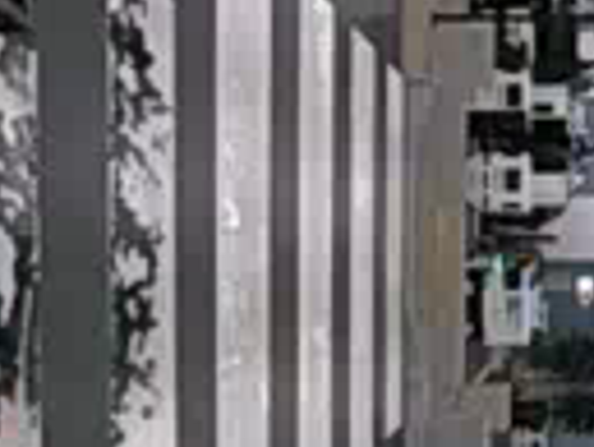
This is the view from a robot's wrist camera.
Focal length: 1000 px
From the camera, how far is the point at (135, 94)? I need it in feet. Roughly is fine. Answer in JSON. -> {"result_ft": 9}
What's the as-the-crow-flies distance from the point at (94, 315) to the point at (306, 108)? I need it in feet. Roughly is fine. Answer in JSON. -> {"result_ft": 6}
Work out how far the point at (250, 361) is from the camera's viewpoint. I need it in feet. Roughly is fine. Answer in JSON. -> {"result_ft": 11}
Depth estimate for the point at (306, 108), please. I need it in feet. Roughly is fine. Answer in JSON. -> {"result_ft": 14}
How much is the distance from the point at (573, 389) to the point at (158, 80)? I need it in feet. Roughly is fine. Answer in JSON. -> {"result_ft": 37}
